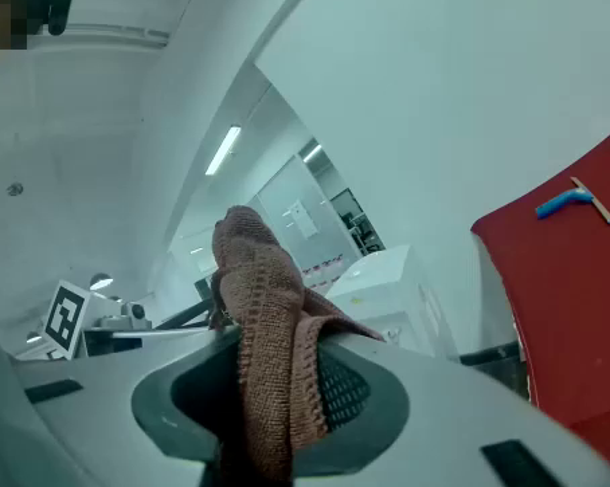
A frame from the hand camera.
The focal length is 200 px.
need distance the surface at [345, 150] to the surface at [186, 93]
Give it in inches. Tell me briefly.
That's roughly 59.5 inches.
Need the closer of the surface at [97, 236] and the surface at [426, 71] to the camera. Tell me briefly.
The surface at [426, 71] is nearer the lens.
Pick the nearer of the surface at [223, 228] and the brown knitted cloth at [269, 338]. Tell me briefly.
Pretty sure it's the brown knitted cloth at [269, 338].
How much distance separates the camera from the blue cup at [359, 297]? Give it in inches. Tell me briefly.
I don't see a blue cup.
